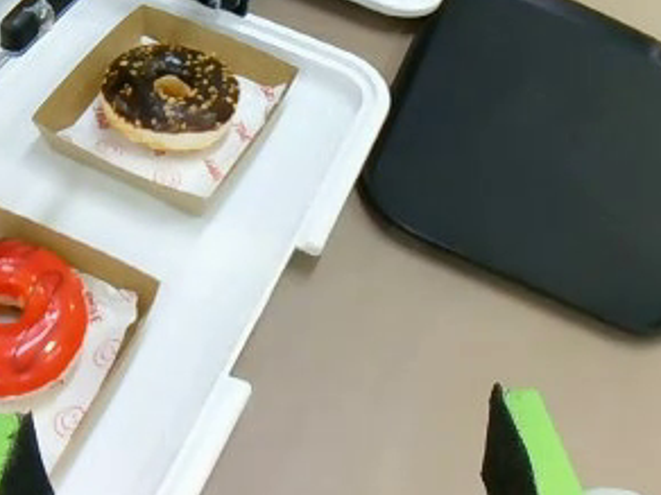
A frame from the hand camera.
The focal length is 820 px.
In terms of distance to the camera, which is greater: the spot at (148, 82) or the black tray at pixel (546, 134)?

the black tray at pixel (546, 134)

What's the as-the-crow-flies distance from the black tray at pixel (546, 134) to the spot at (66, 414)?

~0.43 m

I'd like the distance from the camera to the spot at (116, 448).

~0.42 m

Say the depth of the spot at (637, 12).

~0.78 m

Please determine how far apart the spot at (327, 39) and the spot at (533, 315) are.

~0.28 m

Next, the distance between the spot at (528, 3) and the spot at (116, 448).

~0.56 m

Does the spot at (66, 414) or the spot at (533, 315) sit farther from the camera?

the spot at (533, 315)

